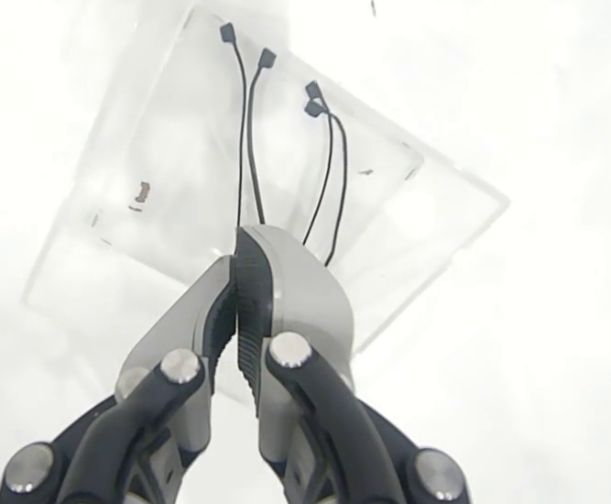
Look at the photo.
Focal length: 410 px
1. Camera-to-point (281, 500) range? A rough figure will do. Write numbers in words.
twenty-two centimetres
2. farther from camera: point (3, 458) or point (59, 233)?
point (3, 458)
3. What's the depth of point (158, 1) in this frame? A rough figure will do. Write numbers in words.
eleven centimetres
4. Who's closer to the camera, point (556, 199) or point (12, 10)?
point (12, 10)
